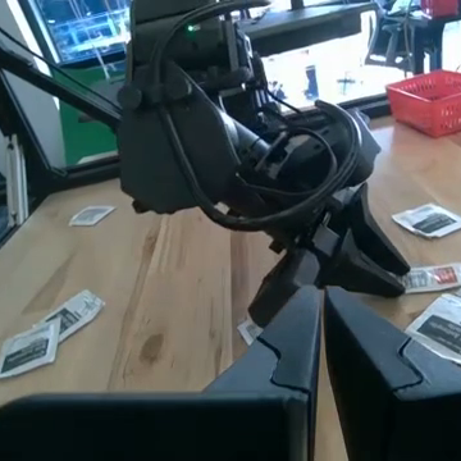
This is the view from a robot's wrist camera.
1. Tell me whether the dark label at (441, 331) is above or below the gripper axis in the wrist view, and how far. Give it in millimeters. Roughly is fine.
107 mm down
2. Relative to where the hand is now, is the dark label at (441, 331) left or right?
right
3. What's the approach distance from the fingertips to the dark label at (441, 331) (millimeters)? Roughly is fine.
145 mm
